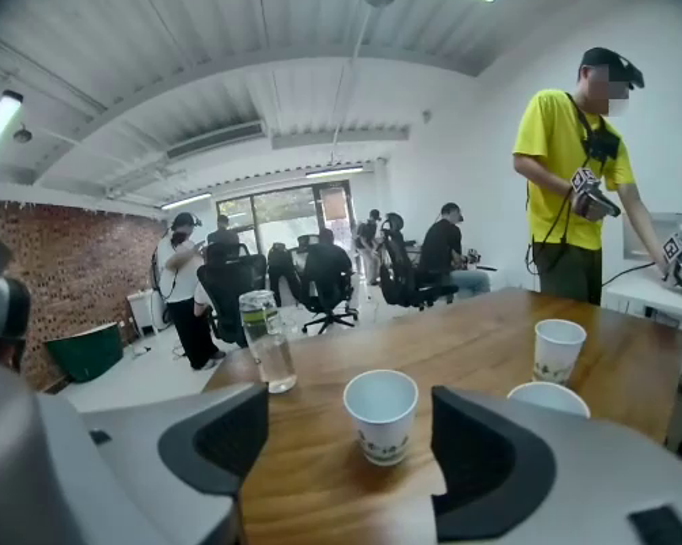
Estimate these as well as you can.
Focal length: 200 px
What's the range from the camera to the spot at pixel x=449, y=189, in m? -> ~2.681 meters
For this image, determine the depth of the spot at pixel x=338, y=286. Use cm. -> ~217.4 centimeters
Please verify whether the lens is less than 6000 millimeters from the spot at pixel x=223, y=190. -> yep
